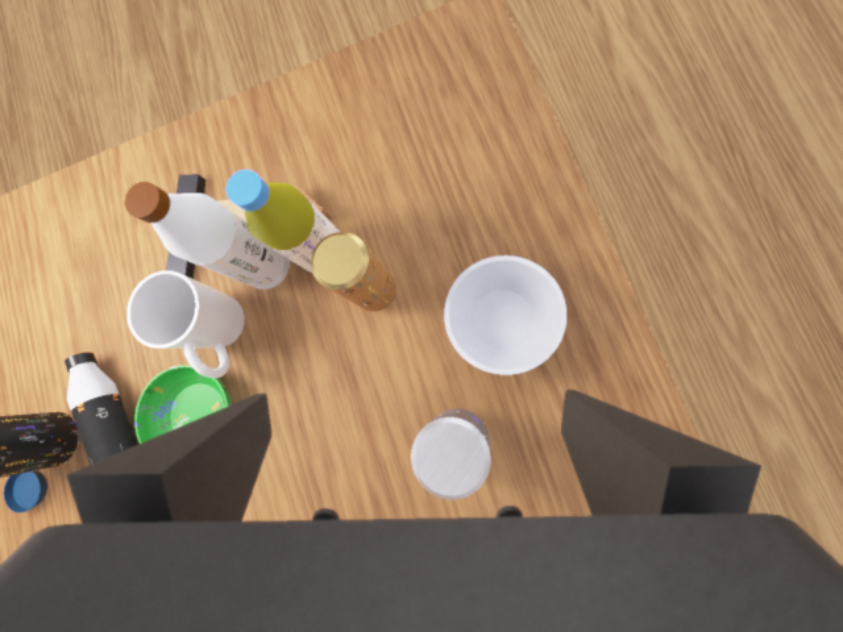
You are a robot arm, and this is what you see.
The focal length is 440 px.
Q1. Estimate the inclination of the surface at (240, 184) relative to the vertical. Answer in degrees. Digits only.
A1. 90

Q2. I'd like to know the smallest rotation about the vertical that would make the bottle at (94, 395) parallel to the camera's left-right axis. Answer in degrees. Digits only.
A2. 61

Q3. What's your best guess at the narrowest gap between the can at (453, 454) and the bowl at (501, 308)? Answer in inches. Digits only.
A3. 1.8

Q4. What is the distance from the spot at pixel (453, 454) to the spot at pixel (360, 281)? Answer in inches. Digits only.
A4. 6.6

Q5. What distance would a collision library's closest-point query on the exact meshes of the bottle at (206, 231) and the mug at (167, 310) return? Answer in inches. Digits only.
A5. 0.8

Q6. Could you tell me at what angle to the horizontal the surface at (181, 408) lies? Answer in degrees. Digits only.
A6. 0

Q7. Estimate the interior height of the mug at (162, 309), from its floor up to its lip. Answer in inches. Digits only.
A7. 3.6

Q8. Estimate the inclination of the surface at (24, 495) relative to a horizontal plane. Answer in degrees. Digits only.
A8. 0

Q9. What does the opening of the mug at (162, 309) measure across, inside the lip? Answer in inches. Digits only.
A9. 2.9

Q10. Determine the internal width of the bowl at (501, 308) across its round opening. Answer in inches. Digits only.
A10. 4.4

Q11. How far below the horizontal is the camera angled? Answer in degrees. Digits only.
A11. 78

